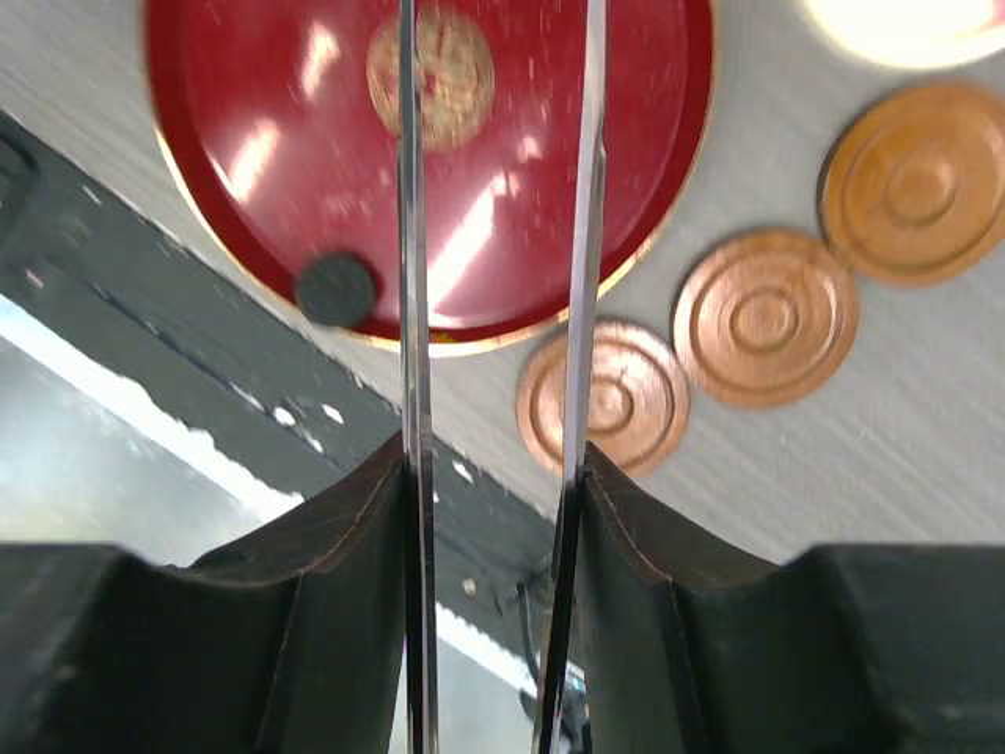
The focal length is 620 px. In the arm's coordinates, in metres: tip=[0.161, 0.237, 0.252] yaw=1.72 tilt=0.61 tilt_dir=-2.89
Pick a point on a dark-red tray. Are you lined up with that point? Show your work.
Dark-red tray: pixel (236, 189)
Going straight down, the gripper lands at: (527, 303)
Error right in the picture ≈ -0.171 m
Error up in the picture ≈ 0.065 m
Picture right, in the arm's axes = (cos(yaw), sin(yaw)) = (cos(1.72), sin(1.72)) = (-0.149, 0.989)
Picture up, in the arm's axes = (-sin(yaw), cos(yaw)) = (-0.989, -0.149)
Move = error right × picture right + error up × picture up = -0.171 × (-0.149, 0.989) + 0.065 × (-0.989, -0.149) = (-0.039, -0.179) m
Goal = tip + move = (0.161, 0.237) + (-0.039, -0.179) = (0.122, 0.058) m
Length of the move = √((-0.039)² + (-0.179)²) = 0.183 m
Lined up (within 0.02 m)? 0.183 ≥ 0.02, so no
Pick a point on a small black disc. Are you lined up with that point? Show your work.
Small black disc: pixel (336, 289)
Going straight down, the gripper lands at: (527, 303)
Error right in the picture ≈ -0.109 m
Error up in the picture ≈ 0.009 m
Picture right, in the arm's axes = (cos(yaw), sin(yaw)) = (cos(1.72), sin(1.72)) = (-0.149, 0.989)
Picture up, in the arm's axes = (-sin(yaw), cos(yaw)) = (-0.989, -0.149)
Move = error right × picture right + error up × picture up = -0.109 × (-0.149, 0.989) + 0.009 × (-0.989, -0.149) = (0.007, -0.109) m
Goal = tip + move = (0.161, 0.237) + (0.007, -0.109) = (0.168, 0.128) m
Length of the move = √(0.007² + (-0.109)²) = 0.109 m
Lined up (within 0.02 m)? 0.109 ≥ 0.02, so no
